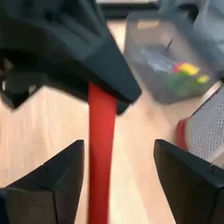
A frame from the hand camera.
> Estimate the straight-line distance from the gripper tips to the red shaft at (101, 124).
0.015 m
